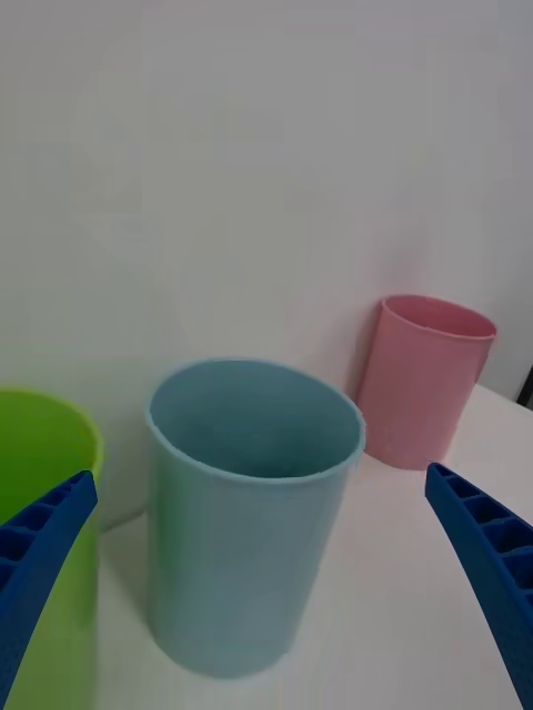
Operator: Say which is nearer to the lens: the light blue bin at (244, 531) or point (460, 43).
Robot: The light blue bin at (244, 531).
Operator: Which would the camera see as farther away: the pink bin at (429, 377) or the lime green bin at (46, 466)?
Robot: The pink bin.
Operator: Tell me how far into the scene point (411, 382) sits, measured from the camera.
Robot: About 59.7 centimeters.
